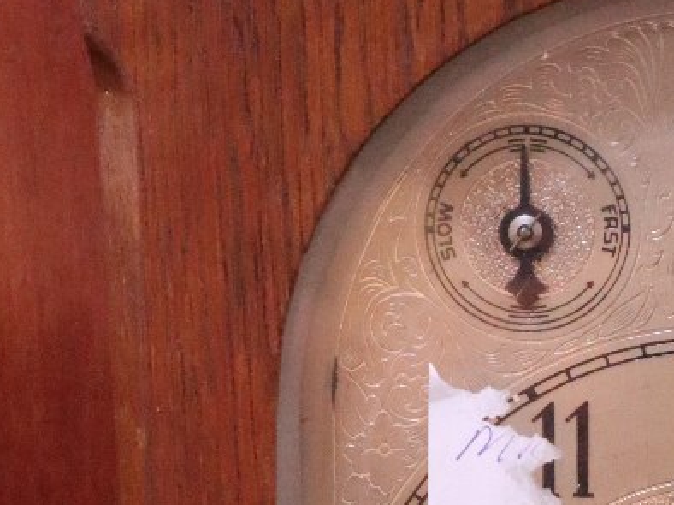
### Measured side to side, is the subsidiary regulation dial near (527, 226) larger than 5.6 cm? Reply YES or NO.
NO

